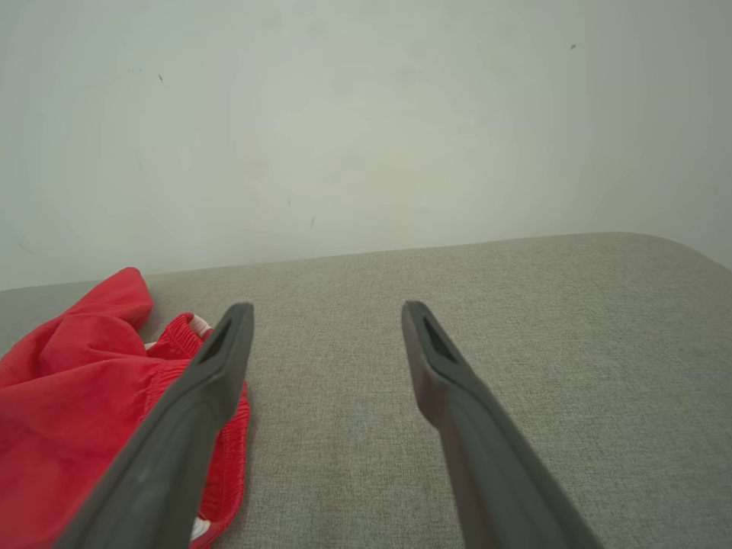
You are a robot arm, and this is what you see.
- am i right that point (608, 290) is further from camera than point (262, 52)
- No
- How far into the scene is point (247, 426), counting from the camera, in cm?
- 21 cm
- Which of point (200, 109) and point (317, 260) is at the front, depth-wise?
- Point (317, 260)
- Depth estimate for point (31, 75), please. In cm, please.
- 50 cm
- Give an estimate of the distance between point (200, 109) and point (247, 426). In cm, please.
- 48 cm
